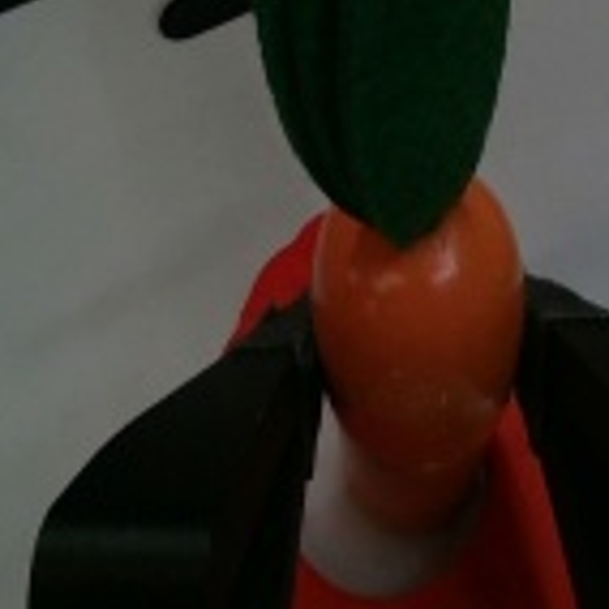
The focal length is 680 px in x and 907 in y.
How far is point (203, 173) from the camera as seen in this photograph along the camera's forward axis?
212mm

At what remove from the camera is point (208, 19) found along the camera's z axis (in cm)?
24.1

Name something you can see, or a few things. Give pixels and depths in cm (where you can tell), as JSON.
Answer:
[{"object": "carrot", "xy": [413, 332]}, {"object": "white board", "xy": [92, 332], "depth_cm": 19.3}]

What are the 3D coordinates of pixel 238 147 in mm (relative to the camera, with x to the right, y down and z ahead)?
(-21, -37, 214)

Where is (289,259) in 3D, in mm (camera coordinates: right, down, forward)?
(-4, -9, 182)

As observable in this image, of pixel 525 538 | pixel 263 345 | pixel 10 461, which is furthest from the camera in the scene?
pixel 10 461

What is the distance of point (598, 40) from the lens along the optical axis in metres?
0.211

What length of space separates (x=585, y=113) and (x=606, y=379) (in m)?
0.128

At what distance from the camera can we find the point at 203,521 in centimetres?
7.7

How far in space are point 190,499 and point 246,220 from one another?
127 mm

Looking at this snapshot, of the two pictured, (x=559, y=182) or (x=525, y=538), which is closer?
(x=525, y=538)

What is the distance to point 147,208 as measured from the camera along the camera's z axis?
0.685ft

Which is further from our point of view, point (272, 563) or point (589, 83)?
point (589, 83)

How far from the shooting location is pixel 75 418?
0.183 m

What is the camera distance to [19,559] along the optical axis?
0.170 metres

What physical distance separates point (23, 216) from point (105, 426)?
6.5 centimetres

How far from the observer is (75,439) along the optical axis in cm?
18.0
